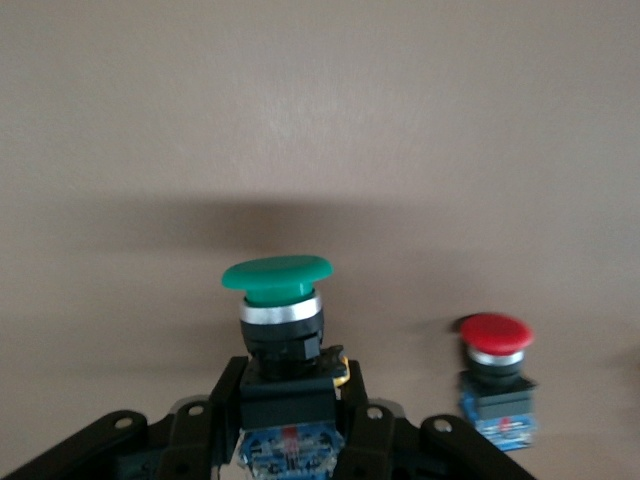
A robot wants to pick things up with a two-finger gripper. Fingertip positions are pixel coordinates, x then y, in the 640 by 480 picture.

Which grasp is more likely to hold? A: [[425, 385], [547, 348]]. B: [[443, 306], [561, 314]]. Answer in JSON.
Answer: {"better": "A", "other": "slips"}

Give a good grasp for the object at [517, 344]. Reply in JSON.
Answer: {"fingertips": [[443, 381], [534, 368]]}

